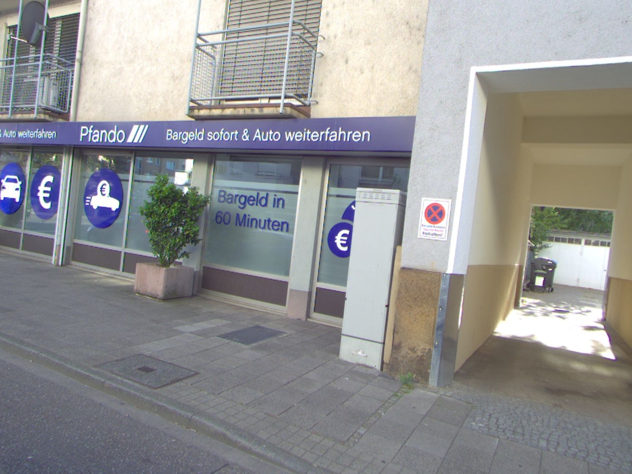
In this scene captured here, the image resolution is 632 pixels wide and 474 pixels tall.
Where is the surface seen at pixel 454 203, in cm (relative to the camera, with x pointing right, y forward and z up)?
(138, 453, 32)

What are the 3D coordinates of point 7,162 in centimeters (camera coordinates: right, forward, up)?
(-777, 1144, 180)

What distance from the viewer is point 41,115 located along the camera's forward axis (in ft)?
30.5

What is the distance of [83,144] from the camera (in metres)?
8.79

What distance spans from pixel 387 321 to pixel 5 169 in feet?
34.7

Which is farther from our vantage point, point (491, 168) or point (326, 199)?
point (326, 199)

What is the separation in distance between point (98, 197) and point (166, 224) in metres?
3.04

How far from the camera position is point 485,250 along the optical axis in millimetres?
6276

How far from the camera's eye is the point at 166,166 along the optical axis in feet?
37.3

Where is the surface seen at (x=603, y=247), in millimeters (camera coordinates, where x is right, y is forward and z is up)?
(16136, 25496, -575)

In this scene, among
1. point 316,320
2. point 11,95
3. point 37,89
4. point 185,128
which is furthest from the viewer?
point 11,95

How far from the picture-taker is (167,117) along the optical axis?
845 centimetres

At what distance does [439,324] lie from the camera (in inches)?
179

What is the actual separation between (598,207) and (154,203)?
38.9 ft

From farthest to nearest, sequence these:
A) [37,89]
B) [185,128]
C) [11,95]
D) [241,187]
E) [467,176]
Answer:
[11,95] → [37,89] → [241,187] → [185,128] → [467,176]

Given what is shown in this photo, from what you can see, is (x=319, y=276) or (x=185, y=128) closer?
(x=319, y=276)

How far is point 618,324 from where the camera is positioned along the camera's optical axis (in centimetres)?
1058

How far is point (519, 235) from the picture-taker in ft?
37.3

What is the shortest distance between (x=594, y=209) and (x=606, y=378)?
880cm

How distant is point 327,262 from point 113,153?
5.12 m

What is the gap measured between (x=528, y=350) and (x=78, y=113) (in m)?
9.72

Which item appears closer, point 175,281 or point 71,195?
point 175,281

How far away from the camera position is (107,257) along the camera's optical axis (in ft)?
30.0
